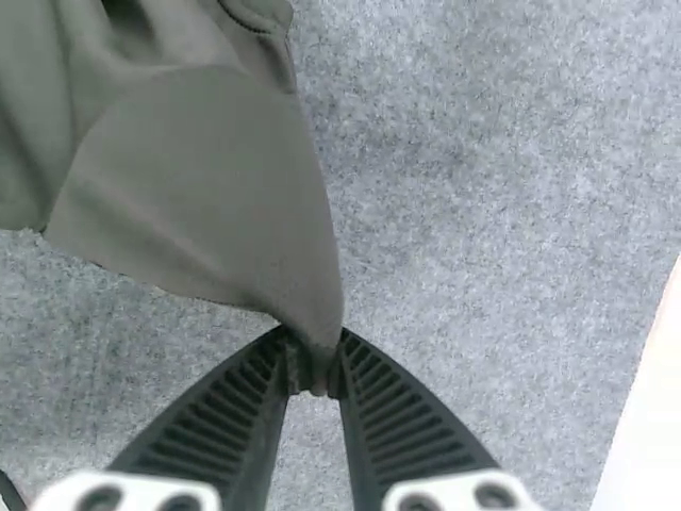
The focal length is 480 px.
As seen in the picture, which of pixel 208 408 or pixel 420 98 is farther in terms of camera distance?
pixel 420 98

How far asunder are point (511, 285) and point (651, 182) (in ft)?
0.454

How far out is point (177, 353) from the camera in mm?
270

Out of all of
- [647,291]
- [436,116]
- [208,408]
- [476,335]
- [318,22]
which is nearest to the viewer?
[208,408]

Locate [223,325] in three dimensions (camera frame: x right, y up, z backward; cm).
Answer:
(-7.3, -4.0, -27.6)

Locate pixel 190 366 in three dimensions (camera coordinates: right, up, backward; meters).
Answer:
(-0.091, -0.063, -0.274)

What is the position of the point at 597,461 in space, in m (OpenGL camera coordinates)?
(0.207, -0.172, -0.404)

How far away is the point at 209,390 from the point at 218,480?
2.2 cm

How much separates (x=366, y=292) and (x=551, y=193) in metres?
0.148

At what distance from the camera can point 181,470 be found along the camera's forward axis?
8.1 centimetres

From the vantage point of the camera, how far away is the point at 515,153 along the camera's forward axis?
31.7 cm

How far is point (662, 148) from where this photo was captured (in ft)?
1.177

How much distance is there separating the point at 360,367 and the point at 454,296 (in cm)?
22.1

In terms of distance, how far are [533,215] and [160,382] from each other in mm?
261

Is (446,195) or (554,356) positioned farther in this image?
(554,356)

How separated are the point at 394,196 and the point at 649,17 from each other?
22.4 cm

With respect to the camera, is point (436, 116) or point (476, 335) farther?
point (476, 335)

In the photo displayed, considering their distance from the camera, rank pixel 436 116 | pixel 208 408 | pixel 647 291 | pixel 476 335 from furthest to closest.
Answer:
pixel 647 291 → pixel 476 335 → pixel 436 116 → pixel 208 408

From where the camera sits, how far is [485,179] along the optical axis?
31.3 cm

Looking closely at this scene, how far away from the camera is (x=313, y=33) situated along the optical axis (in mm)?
260

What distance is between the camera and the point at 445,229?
12.29 inches

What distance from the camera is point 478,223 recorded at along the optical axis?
32.0 centimetres

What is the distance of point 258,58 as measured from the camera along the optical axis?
8.79 inches
